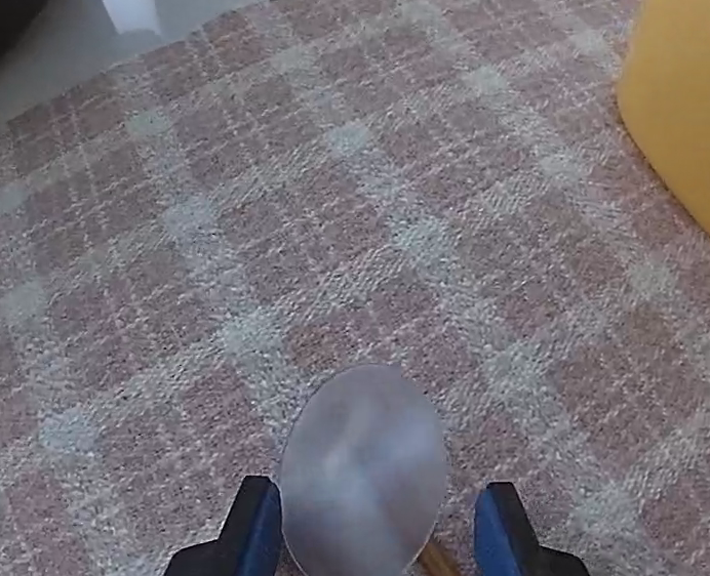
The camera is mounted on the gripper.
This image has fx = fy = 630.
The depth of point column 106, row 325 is 14.5 centimetres.
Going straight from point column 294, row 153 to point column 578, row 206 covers 7.7 centimetres.
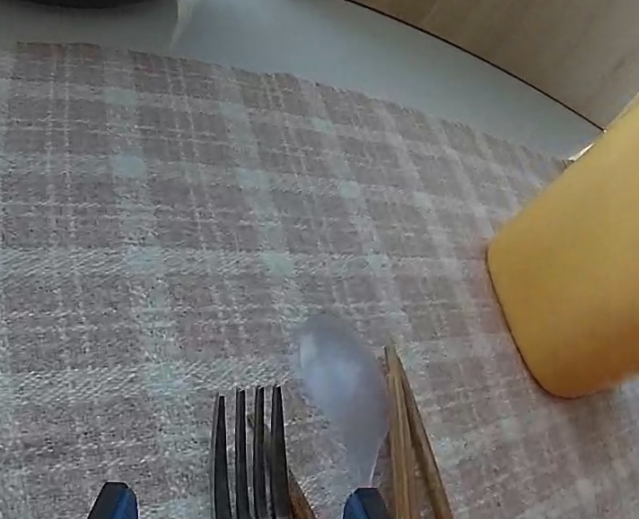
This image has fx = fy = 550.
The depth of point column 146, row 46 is 22.8 centimetres.
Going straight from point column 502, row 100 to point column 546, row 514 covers 34.4 centimetres.
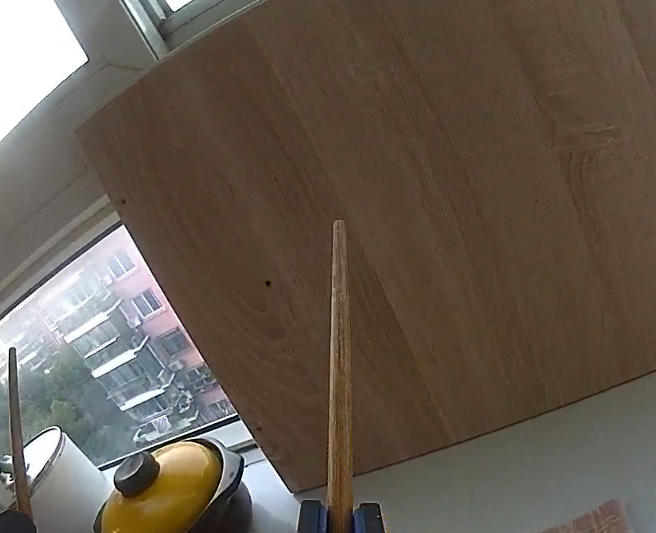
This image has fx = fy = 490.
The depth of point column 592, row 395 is 38.8 centimetres.
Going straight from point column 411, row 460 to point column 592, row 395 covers 18.2 centimetres.
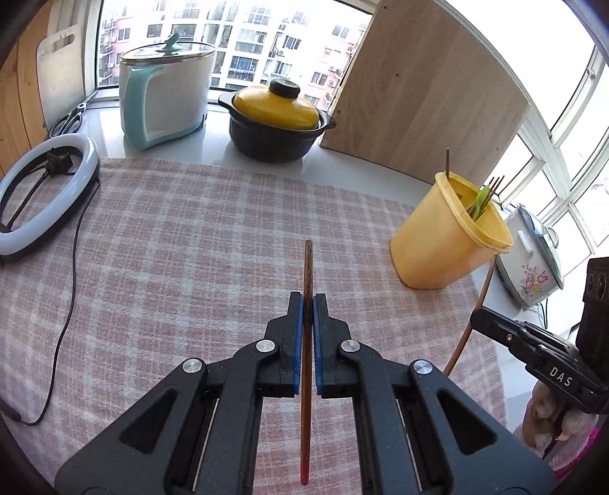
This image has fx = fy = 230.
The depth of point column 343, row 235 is 32.4 centimetres.
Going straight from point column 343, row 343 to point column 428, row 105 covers 51.8 centimetres.
